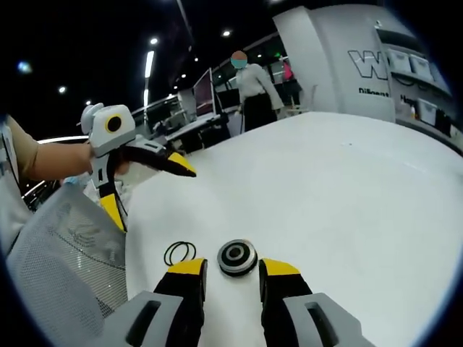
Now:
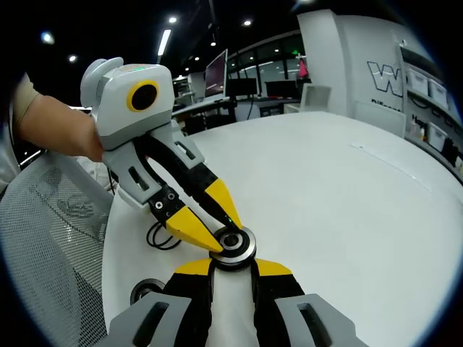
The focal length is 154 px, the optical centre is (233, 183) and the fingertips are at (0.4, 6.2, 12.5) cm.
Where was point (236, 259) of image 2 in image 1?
[240, 267]
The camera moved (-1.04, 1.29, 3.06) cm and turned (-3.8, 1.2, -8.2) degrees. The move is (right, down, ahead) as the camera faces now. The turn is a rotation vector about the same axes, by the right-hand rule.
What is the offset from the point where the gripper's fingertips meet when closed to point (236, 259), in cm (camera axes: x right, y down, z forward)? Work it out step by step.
Same point in image 1: (240, 267)
Lens distortion: too large to triangulate
Depth by eye ≈ 11.3 cm
Right of the camera ≈ 0.3 cm
Down from the camera ≈ 6.2 cm
Offset = (right, down, depth) - fingertips = (0.3, 6.2, 11.3) - (0.4, 6.2, 12.5) = (-0.1, 0.0, -1.2) cm
Between the fingers? yes
